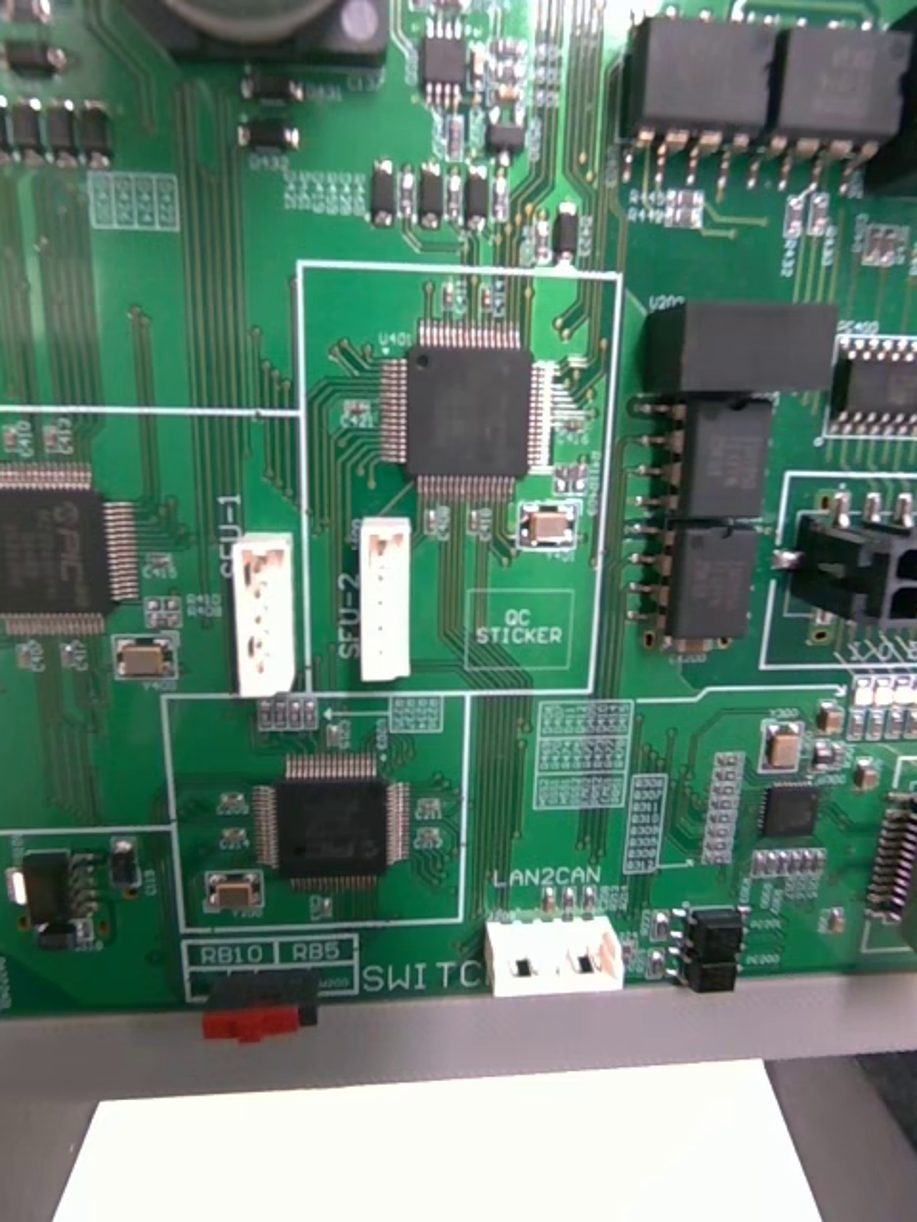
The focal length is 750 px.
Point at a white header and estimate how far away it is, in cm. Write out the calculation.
Location: (553, 955)
Opposite edges: (486, 959), (622, 955)
Size in the image = √((622 - 486)² + (959 - 955)²) = 136 px
True size ≈ 1.3 cm
Depth = focal length × true size / size in the image = 750 × 1.3 / 136 = 7.2 cm
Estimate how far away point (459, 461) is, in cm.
6.0
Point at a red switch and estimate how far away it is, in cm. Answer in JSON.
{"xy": [256, 1020], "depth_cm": 6.6}
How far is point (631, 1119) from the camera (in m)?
0.255
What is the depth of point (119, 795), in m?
0.066
